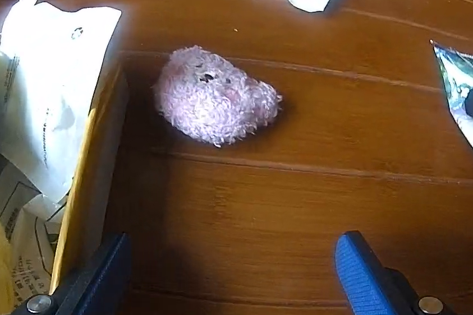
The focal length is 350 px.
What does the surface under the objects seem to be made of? It seems to be made of brown wood planks.
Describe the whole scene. A fluffy pink plush item lies on a brown wooden surface, in front of two open gripper fingers. On the left is a container with a yellowish rim, with white packaging and printed paper in it. Part of a shiny packet shows at the right edge, and a bit of something white shows at the top.
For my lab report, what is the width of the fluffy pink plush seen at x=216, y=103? 5.3 centimetres
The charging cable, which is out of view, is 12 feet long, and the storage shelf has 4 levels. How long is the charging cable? The charging cable is 12 feet long.
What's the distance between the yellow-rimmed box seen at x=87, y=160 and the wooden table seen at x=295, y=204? 9.3 centimetres
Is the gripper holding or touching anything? No, nothing between its fingers
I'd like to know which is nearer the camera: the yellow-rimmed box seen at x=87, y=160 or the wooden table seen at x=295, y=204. The yellow-rimmed box
